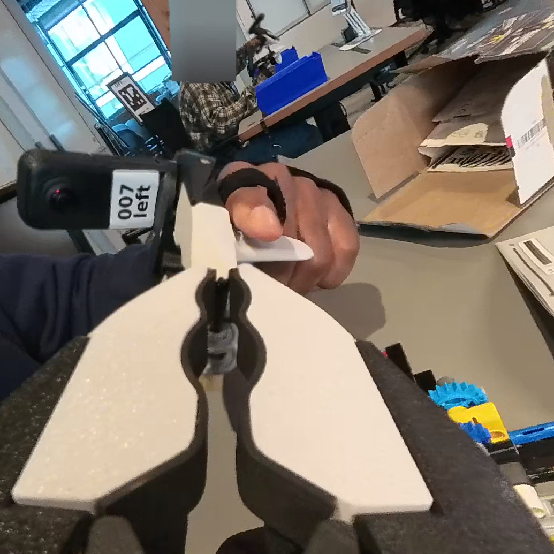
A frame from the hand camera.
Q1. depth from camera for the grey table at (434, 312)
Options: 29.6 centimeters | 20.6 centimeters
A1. 29.6 centimeters

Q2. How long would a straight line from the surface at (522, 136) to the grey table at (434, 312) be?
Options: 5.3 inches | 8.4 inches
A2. 5.3 inches

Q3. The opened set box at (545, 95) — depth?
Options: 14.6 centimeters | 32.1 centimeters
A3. 32.1 centimeters

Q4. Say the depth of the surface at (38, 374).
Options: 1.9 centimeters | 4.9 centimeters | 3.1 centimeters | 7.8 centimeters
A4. 7.8 centimeters

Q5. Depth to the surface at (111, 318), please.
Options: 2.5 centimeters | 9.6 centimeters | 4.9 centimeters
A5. 9.6 centimeters

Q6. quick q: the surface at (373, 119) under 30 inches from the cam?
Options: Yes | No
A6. Yes

